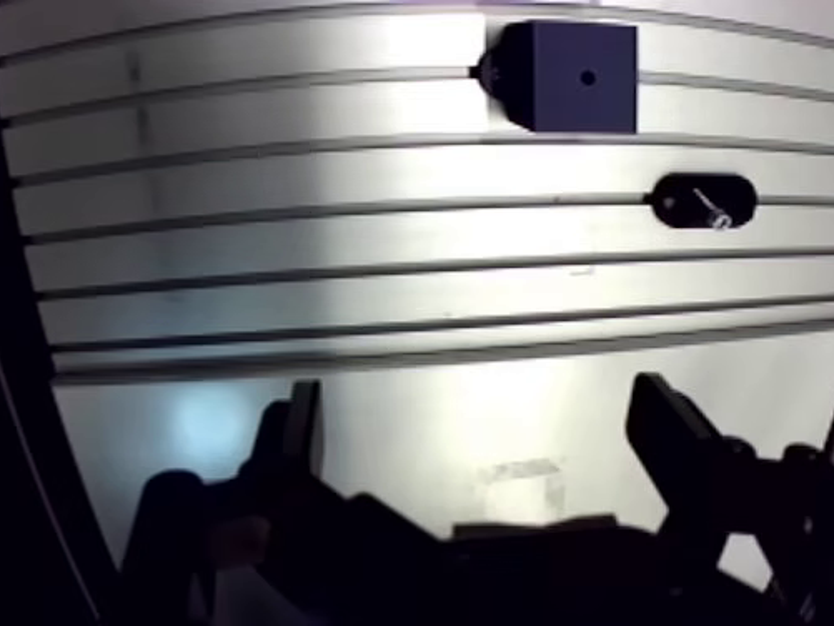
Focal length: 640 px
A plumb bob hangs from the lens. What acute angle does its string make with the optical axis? 23°
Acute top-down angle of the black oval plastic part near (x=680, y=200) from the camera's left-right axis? 3°
